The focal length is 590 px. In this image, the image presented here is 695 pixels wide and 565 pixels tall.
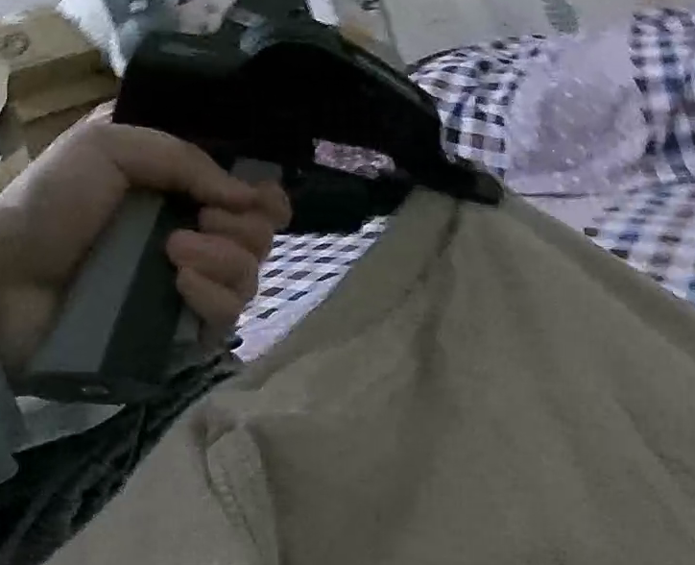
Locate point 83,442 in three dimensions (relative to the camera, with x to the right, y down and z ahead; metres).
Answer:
(-0.163, 0.094, 0.329)

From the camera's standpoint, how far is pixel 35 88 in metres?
1.410

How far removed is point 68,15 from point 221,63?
1.756 meters

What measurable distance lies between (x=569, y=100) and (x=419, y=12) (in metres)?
0.765

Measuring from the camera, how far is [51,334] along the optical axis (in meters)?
0.165

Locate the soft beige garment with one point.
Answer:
(563, 469)

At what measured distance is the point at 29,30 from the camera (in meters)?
1.466

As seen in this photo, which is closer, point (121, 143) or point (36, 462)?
point (121, 143)

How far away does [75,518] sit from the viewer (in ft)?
1.046

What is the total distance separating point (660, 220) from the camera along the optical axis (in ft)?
2.088

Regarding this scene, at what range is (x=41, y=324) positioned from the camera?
0.175 m

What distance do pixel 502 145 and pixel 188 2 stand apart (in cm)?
120.2

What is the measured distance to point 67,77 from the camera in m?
1.475

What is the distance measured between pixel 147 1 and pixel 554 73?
1.150 meters

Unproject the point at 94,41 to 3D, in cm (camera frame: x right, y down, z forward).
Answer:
(-68.4, -74.6, 152.0)

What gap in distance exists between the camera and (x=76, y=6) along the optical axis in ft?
5.045

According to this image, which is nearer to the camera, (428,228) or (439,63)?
(428,228)

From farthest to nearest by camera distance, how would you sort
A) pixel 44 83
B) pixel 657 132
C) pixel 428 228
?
1. pixel 44 83
2. pixel 657 132
3. pixel 428 228
